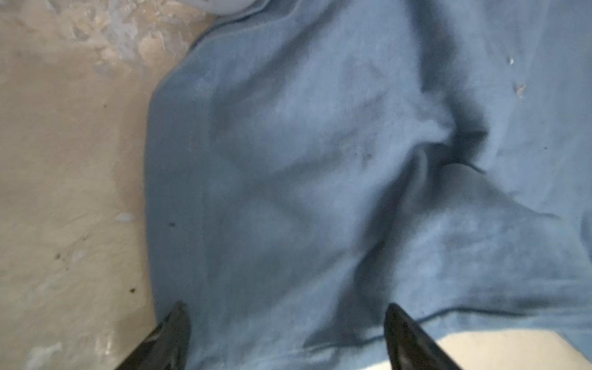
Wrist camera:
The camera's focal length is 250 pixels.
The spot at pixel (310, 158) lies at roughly 0.117 m from the camera.
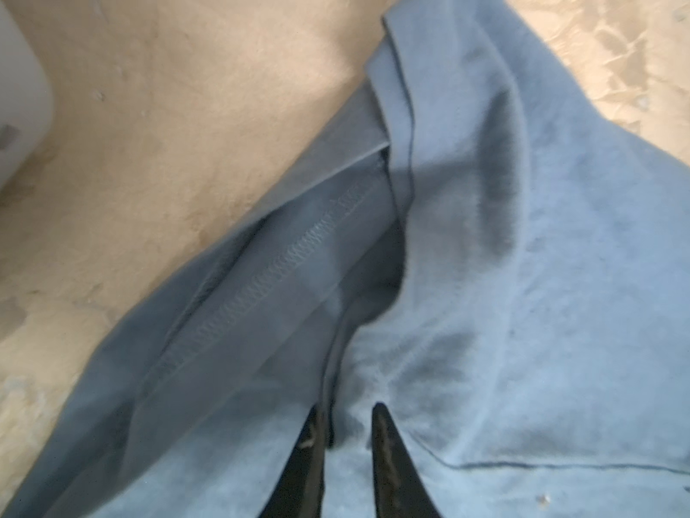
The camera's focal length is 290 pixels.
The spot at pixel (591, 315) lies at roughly 0.119 m from the camera.
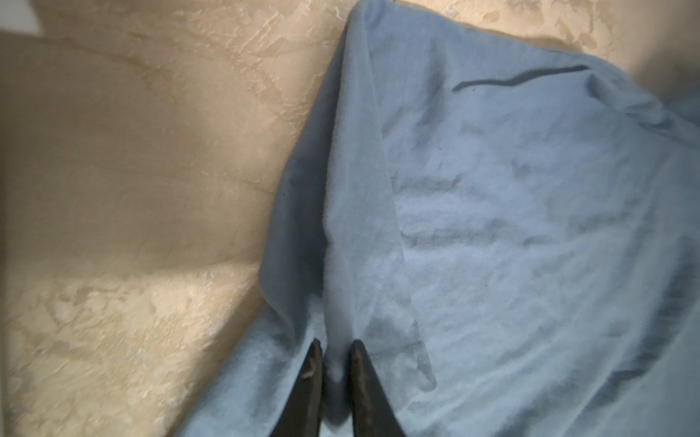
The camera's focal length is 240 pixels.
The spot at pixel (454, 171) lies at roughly 0.147 m from the camera.
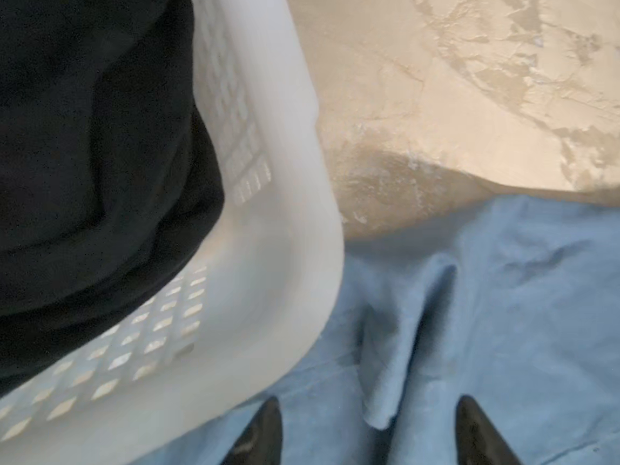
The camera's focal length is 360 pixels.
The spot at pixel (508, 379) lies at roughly 0.225 m from the camera.
